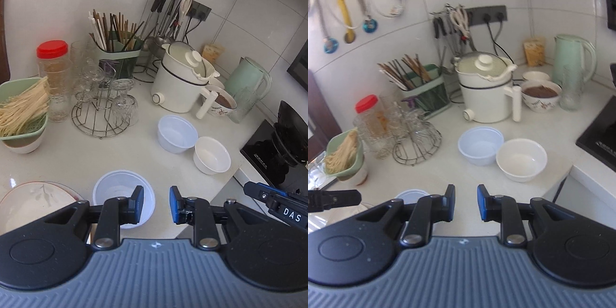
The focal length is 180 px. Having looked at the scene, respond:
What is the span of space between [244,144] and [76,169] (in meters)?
0.588

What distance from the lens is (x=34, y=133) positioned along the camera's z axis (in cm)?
27.5

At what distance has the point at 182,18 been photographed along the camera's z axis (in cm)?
48.0

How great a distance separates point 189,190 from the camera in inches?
16.97

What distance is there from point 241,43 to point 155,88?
714 mm

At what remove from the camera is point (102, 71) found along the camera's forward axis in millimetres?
401

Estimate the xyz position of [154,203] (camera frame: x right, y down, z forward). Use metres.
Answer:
(0.000, 0.096, 0.337)

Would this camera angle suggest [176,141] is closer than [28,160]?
No

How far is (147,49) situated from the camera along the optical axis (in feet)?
1.917

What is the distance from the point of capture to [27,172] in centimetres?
31.9

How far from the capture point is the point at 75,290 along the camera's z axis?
0.036 m

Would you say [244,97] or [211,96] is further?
[244,97]

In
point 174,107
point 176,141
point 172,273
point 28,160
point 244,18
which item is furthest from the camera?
point 244,18

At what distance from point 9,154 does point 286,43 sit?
49.15 inches

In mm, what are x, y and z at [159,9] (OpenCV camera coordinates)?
(14, -506, 469)

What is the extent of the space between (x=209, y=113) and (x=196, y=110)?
0.204 feet

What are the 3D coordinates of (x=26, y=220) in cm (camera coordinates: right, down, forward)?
(-24.4, 13.0, 25.7)

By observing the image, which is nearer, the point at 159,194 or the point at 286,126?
the point at 159,194

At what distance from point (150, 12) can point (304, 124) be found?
2.795 feet

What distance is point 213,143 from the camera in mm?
508

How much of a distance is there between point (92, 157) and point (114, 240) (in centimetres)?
36.0

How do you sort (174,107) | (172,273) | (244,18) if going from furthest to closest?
(244,18)
(174,107)
(172,273)

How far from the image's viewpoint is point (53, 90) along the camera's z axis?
33.6 centimetres
